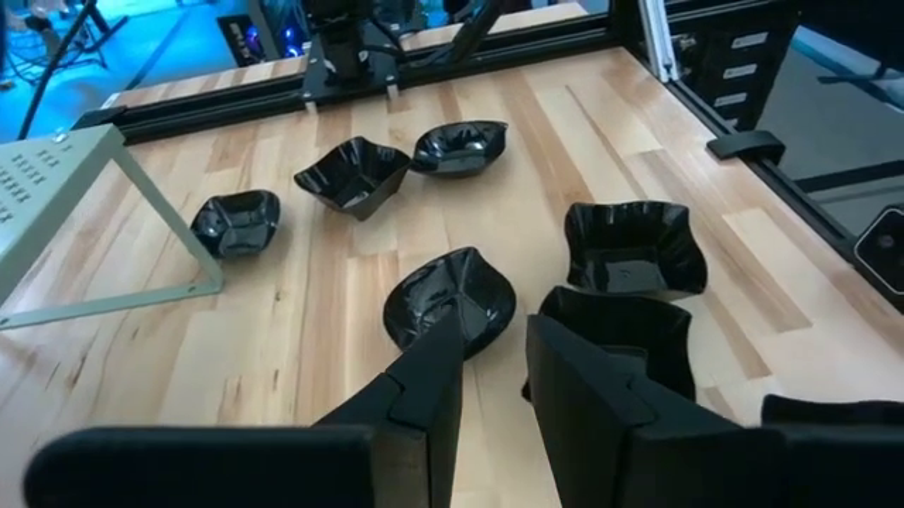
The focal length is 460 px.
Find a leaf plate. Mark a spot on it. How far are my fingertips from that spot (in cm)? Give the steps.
Where the fingertips would meet: pixel (497, 338), depth ≈ 11.0 cm
Leaf plate: pixel (454, 299), depth ≈ 32.4 cm
Forward = object depth - fingertip depth = 32.4 - 11.0 = 21.4 cm
Right of the fingertips ≈ -1.1 cm
Down from the fingertips ≈ 1.0 cm
Total distance = √(forward² + right² + down²) = √(21.4² + (-1.1)² + 1.0²) = 21.5 cm
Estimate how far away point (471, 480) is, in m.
0.26
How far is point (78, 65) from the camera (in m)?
3.64
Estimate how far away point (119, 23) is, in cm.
405.0
